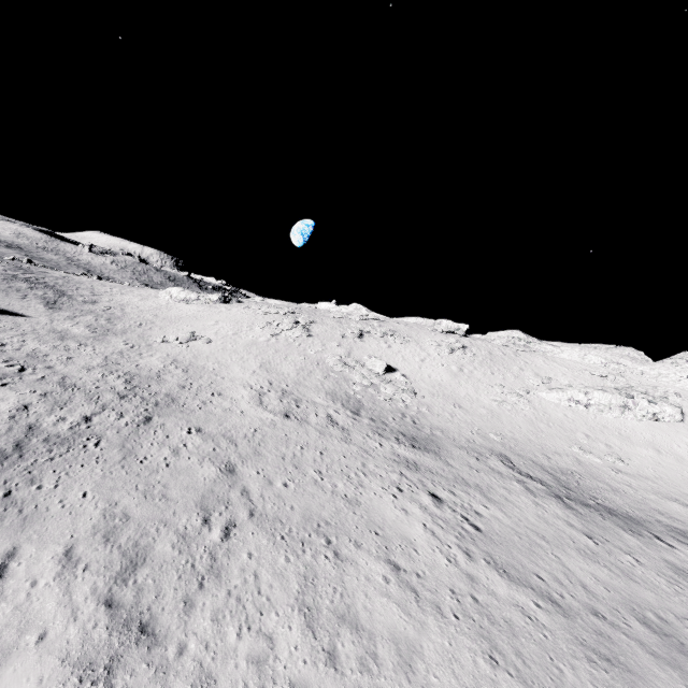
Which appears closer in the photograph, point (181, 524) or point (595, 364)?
point (181, 524)

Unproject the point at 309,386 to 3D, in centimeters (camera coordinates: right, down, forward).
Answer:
(-319, 388, 3142)

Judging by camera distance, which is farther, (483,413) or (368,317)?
(368,317)

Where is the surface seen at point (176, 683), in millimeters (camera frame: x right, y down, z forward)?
(-3855, 7822, 7934)

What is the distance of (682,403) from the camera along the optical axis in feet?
120

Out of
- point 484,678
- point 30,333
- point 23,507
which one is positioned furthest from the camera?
point 30,333

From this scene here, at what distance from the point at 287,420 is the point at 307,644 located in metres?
14.7

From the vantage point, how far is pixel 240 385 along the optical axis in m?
28.7

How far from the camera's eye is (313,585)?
1099 cm

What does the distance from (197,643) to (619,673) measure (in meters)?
11.7

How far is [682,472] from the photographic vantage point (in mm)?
26703

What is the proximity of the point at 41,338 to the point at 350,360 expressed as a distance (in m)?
28.5

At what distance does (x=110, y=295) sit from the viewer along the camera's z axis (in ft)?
177

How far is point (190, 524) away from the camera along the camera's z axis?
12492 mm

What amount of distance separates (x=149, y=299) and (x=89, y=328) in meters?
22.0

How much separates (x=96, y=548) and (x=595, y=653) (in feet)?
50.8

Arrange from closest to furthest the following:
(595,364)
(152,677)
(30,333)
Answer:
(152,677) < (30,333) < (595,364)

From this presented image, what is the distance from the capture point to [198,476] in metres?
15.2

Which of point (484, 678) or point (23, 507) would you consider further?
point (23, 507)

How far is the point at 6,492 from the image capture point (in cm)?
1214

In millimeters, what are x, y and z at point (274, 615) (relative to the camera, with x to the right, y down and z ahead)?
(-1986, 7773, 9852)

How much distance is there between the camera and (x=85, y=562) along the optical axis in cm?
1030

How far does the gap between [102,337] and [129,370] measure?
1097 centimetres
